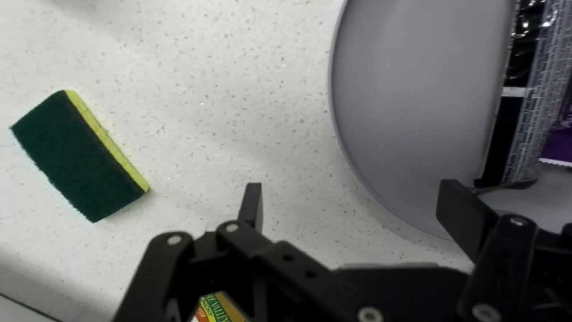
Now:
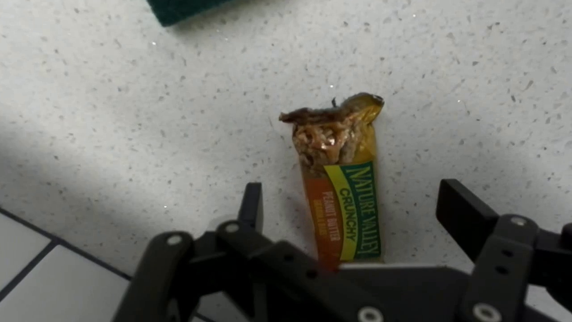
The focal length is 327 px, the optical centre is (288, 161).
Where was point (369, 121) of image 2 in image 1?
hidden
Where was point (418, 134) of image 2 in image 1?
hidden
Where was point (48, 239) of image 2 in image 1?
out of view
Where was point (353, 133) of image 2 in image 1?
hidden
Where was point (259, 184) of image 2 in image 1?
on the gripper
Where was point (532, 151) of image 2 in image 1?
hidden
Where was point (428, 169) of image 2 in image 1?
hidden
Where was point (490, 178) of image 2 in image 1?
hidden
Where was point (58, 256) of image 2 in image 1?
out of view
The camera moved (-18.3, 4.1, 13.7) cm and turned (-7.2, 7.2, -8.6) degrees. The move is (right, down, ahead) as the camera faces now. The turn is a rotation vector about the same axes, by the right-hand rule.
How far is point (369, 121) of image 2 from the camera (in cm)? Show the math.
Match in image 1: hidden, so can't triangulate
Estimated depth ≈ 16.8 cm
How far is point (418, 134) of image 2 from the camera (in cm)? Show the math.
Match in image 1: hidden, so can't triangulate
Estimated depth ≈ 17.6 cm
